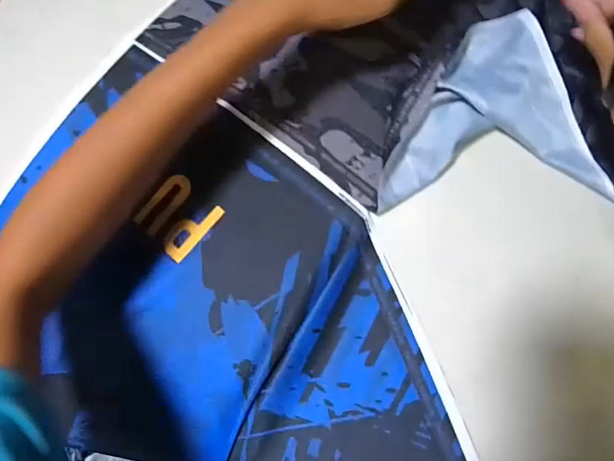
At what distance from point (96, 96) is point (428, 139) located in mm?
275

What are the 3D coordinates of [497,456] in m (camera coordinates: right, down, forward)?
(0.133, 0.147, 0.260)

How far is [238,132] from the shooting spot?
1.095ft

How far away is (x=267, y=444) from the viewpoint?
0.28 metres

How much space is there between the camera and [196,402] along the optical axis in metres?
0.29

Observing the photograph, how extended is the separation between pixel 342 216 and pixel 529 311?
146 millimetres

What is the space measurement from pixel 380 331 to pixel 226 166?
161mm

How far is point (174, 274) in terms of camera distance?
0.32 m

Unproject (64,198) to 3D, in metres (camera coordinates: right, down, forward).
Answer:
(-0.133, -0.022, 0.226)

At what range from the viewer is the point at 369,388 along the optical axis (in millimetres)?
282

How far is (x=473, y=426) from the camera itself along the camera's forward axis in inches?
10.55

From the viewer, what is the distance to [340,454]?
274 mm

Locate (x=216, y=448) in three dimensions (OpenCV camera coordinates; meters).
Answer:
(-0.062, 0.146, 0.277)

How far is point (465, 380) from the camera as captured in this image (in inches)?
10.88

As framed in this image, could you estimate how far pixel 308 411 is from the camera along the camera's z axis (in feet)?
0.93
